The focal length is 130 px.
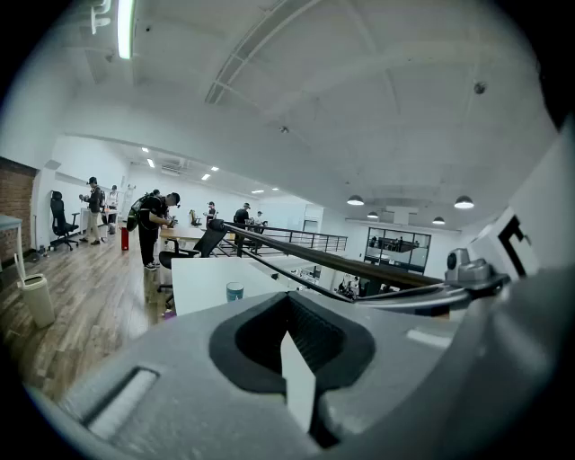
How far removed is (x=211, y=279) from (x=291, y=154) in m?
3.71

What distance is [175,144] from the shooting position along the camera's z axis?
1.80 m

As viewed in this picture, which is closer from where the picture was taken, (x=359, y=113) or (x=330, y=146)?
(x=359, y=113)

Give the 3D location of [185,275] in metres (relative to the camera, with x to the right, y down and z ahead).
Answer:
(-0.588, 0.274, 0.655)

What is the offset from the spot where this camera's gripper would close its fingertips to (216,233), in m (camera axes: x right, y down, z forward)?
(-0.969, 0.015, 1.626)

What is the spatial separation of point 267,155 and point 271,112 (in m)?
1.02

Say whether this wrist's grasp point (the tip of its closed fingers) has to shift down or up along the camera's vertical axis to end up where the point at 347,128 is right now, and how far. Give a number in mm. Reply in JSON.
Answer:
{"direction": "up", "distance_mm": 2319}

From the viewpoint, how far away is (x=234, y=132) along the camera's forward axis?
246.7 centimetres

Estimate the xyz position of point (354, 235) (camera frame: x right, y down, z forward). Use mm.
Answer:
(3788, 435, 7213)

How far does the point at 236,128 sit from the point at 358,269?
3.34 m

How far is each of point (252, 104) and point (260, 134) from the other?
2.355 feet

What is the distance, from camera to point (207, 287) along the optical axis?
606 mm

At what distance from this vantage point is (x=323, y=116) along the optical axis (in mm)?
2340

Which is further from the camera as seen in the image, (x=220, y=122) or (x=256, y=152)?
(x=256, y=152)

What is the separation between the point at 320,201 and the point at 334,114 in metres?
3.01

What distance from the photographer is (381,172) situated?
372.3 centimetres

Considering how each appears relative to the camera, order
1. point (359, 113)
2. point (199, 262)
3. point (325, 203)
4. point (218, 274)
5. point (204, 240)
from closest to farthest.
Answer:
1. point (218, 274)
2. point (199, 262)
3. point (204, 240)
4. point (359, 113)
5. point (325, 203)

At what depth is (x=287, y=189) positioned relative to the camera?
3882 millimetres

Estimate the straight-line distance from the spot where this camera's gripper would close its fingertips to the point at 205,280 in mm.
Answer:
761

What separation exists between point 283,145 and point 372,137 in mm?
2236

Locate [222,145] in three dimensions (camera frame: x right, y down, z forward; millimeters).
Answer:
(-1341, -1702, 2405)

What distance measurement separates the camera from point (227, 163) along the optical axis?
2.61 m

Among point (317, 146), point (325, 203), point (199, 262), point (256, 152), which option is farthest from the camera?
point (325, 203)

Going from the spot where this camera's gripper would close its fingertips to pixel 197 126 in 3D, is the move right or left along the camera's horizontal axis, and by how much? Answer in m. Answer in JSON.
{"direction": "left", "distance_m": 1.730}

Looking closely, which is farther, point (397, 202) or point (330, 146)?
point (397, 202)

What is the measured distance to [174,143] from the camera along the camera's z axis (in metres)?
1.78

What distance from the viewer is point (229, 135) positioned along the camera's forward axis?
241.9 cm
